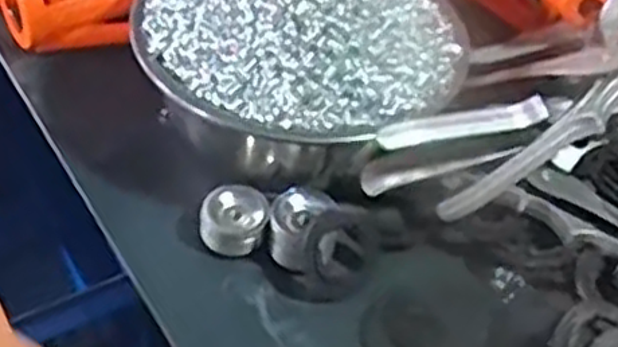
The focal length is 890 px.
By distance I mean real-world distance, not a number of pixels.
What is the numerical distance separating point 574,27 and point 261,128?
0.211 meters

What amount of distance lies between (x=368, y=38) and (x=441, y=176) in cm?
8.6

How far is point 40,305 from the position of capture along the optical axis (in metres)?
0.662

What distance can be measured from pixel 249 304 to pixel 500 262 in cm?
13.3

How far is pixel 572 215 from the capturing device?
1.540 ft

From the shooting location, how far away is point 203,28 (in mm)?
466

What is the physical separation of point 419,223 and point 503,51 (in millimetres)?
127

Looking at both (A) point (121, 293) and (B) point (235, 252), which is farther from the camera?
(A) point (121, 293)

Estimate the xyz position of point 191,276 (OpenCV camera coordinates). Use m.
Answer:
(-0.062, 0.054, 0.467)

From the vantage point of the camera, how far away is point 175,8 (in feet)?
1.578

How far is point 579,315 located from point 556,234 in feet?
0.186

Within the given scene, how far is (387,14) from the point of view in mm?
491

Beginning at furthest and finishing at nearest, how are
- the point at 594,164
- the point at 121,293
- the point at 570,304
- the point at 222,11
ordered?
the point at 121,293
the point at 594,164
the point at 222,11
the point at 570,304

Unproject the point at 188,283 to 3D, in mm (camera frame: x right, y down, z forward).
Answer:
(-63, 57, 464)

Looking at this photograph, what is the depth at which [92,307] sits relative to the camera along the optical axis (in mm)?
663

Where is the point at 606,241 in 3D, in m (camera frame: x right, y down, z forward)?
(0.154, 0.035, 0.462)

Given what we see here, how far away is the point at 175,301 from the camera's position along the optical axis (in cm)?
45.8

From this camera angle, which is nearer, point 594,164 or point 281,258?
point 281,258

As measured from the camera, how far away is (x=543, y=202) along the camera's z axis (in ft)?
1.553

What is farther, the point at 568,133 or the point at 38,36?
the point at 38,36

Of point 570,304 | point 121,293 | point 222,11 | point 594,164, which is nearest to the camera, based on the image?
point 570,304

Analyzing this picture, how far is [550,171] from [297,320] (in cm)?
16.7

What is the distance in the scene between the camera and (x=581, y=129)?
18.01 inches
